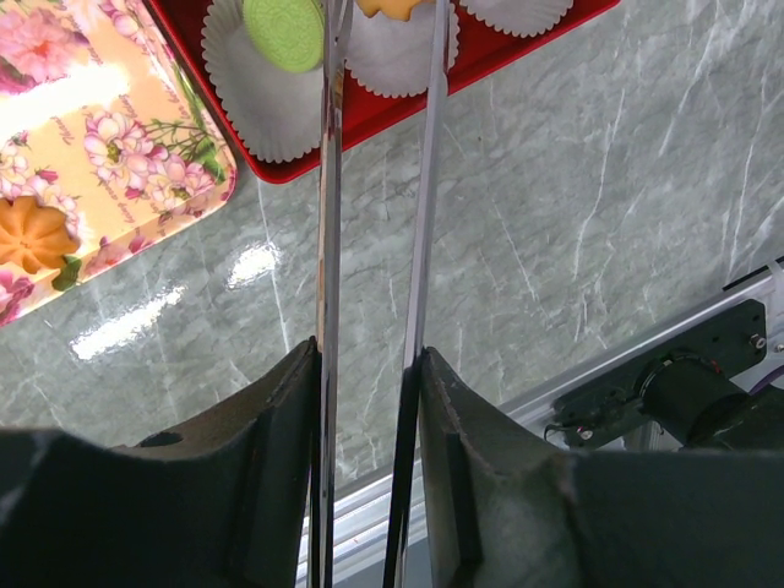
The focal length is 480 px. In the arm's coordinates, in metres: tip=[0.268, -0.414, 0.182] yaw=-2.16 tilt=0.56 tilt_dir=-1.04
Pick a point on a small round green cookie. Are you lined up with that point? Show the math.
Small round green cookie: pixel (284, 27)
Spot straight below the gripper: (312, 228)
Offset right in the picture ≈ -0.012 m
Offset up in the picture ≈ 0.106 m
Picture right, in the arm's axes = (cos(yaw), sin(yaw)) = (cos(-2.16), sin(-2.16)) = (-0.556, -0.831)
Picture up, in the arm's axes = (-sin(yaw), cos(yaw)) = (0.831, -0.556)
Move = offset right · picture right + offset up · picture up = -0.012 · (-0.556, -0.831) + 0.106 · (0.831, -0.556) = (0.095, -0.049) m
New position = tip + move = (0.268, -0.414) + (0.095, -0.049) = (0.363, -0.463) m
Length of the move = √(0.095² + (-0.049)²) = 0.107 m
Lined up (within 0.02 m)? 0.107 ≥ 0.02, so no
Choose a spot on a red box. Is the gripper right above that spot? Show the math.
Red box: pixel (488, 49)
Spot straight below the gripper: (312, 228)
Offset right in the picture ≈ 0.097 m
Offset up in the picture ≈ 0.101 m
Picture right, in the arm's axes = (cos(yaw), sin(yaw)) = (cos(-2.16), sin(-2.16)) = (-0.556, -0.831)
Picture up, in the arm's axes = (-sin(yaw), cos(yaw)) = (0.831, -0.556)
Move = offset right · picture right + offset up · picture up = 0.097 · (-0.556, -0.831) + 0.101 · (0.831, -0.556) = (0.030, -0.137) m
New position = tip + move = (0.268, -0.414) + (0.030, -0.137) = (0.298, -0.551) m
Length of the move = √(0.030² + (-0.137)²) = 0.140 m
Lined up (within 0.02 m)? 0.140 ≥ 0.02, so no
